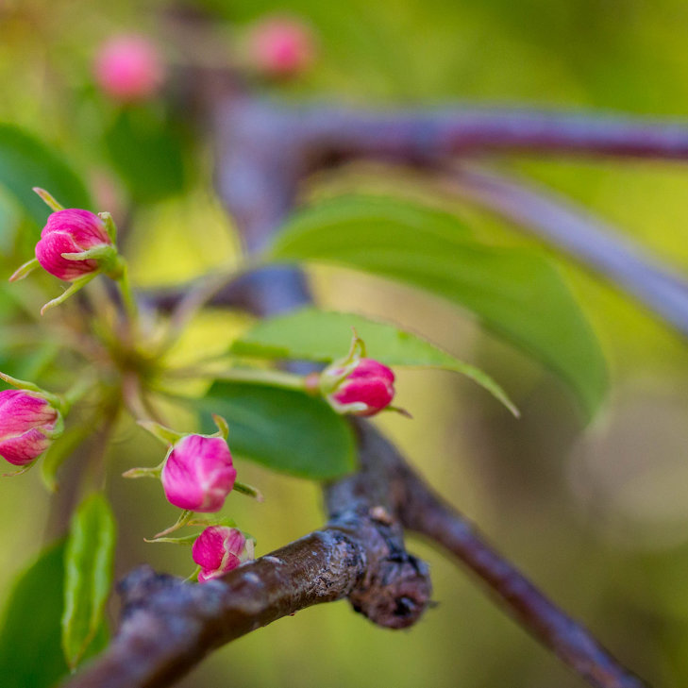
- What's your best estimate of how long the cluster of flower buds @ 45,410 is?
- Looks like 51 millimetres.
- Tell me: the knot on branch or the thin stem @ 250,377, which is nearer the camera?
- The nearer one is the knot on branch.
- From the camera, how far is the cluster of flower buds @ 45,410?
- 140 millimetres, roughly.
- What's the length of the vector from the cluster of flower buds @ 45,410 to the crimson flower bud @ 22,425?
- I get 4 millimetres.
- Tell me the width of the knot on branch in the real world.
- I'd say 10 millimetres.
